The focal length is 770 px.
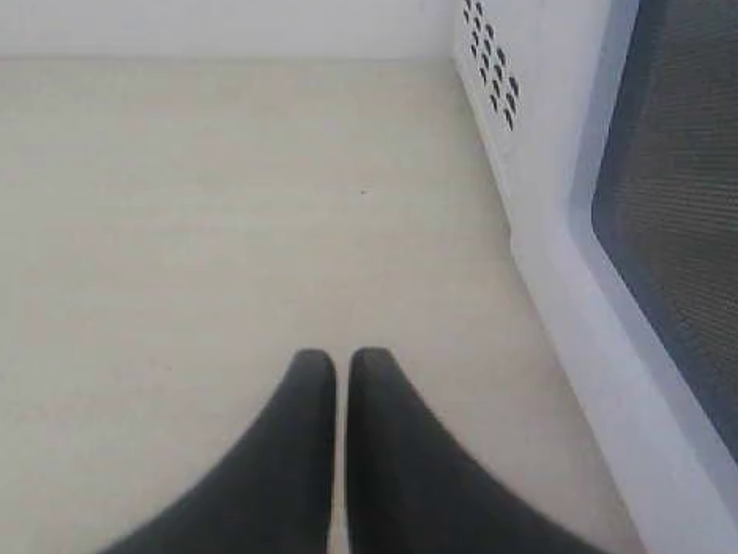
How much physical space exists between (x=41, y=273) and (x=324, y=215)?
166mm

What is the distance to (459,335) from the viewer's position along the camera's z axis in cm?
39.6

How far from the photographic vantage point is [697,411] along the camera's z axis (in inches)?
10.27

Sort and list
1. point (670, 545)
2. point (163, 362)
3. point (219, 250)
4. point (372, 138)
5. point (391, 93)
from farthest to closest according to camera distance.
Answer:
point (391, 93), point (372, 138), point (219, 250), point (163, 362), point (670, 545)

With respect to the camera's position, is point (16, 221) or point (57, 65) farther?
point (57, 65)

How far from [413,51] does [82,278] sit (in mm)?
369

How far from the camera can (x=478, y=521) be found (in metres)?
0.072

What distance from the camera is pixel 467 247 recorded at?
45.7 cm

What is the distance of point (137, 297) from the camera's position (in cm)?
41.5

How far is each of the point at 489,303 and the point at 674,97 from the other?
0.557ft

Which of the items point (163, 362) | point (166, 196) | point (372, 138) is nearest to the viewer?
point (163, 362)

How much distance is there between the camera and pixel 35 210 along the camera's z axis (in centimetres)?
47.9

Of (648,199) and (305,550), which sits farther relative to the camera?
(648,199)

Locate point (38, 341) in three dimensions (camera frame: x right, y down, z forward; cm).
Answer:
(-16.5, 3.2, 38.6)

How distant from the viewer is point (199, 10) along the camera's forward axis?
2.093 ft

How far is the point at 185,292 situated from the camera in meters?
0.418

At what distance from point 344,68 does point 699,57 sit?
1.443 feet

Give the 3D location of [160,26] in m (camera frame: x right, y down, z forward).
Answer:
(-0.177, -0.213, 0.645)

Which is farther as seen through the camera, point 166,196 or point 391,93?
point 391,93

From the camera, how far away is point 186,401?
0.358m

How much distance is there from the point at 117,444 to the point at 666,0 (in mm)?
278

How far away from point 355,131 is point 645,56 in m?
0.303

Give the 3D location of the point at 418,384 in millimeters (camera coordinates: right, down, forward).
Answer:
(23, 50, 368)
